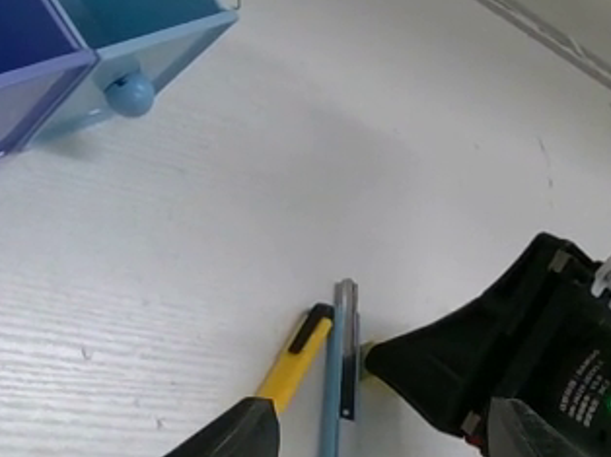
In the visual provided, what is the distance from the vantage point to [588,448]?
0.286 meters

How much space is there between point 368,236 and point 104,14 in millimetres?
177

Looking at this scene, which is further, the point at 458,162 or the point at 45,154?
the point at 458,162

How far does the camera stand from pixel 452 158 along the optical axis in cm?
53.0

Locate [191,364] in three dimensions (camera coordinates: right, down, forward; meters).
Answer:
(-0.050, 0.060, 0.341)

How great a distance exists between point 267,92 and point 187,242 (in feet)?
0.372

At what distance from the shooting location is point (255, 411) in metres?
0.135

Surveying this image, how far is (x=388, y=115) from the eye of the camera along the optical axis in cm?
50.1

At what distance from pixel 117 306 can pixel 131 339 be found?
0.015 metres

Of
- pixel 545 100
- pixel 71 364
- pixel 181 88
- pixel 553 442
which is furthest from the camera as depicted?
pixel 545 100

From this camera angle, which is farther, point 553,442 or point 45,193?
point 45,193

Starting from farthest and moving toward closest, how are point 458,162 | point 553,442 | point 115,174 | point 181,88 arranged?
point 458,162
point 181,88
point 115,174
point 553,442

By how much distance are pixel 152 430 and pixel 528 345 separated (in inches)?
6.36

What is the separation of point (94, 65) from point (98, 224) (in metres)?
0.082

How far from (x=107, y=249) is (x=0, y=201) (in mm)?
45

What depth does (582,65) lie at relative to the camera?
0.738 metres

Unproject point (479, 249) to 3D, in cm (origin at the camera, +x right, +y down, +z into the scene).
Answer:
(11.9, 1.4, 51.2)

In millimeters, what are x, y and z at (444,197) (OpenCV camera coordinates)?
(93, -21, 509)

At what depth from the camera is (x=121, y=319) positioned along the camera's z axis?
0.329 meters

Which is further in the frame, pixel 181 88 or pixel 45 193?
pixel 181 88

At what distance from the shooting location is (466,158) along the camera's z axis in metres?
0.542

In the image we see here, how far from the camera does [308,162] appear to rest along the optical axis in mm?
438

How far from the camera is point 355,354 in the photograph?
39.6 cm
